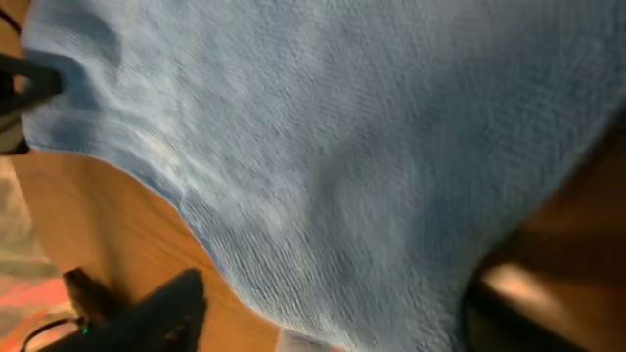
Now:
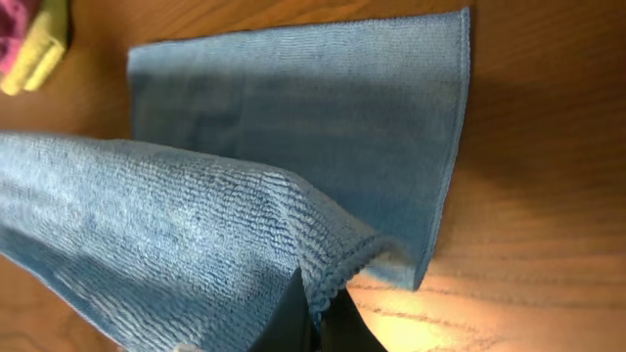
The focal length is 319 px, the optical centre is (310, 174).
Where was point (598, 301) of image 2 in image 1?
out of view
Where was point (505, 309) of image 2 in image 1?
out of view
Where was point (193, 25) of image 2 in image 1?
out of view
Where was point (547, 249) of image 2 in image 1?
out of view
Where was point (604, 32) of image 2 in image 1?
out of view
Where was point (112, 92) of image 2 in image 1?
out of view
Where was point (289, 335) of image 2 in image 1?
on the gripper
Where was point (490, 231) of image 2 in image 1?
out of view
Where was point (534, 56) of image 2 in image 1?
out of view
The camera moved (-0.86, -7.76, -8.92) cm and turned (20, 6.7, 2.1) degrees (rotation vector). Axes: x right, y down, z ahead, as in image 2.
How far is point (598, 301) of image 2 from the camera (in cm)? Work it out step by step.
In image 1: out of view, so can't triangulate
Estimated depth ≈ 12.3 cm
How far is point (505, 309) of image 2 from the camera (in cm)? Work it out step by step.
In image 1: out of view, so can't triangulate
Estimated depth ≈ 14.0 cm
